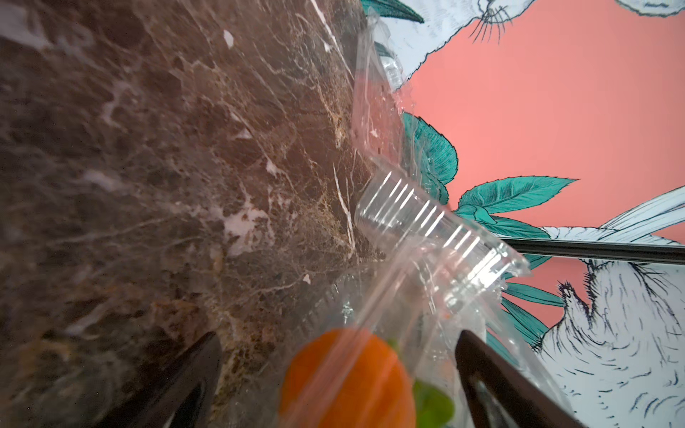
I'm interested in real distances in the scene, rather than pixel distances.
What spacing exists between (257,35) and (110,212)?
4.21 inches

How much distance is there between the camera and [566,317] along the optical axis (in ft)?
2.00

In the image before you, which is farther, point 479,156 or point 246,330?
point 479,156

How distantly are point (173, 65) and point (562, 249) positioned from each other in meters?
0.90

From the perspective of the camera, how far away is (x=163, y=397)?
0.213 feet

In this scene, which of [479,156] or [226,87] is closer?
[226,87]

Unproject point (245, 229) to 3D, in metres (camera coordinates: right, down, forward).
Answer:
(-0.046, 0.010, 0.123)

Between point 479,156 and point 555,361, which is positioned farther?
point 555,361

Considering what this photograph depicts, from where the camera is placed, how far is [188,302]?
0.10 metres

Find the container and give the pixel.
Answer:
(437, 229)

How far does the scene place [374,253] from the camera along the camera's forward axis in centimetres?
26.5

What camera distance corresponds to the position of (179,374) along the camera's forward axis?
2.82 inches

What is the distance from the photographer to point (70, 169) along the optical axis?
2.76 inches

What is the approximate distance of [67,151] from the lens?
0.07 metres

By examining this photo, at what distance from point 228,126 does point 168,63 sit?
0.03 metres

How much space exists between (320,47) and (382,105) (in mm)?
129

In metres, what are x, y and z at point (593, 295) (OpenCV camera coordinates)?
(0.647, 0.208, 0.602)

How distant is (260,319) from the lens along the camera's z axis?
0.13 m
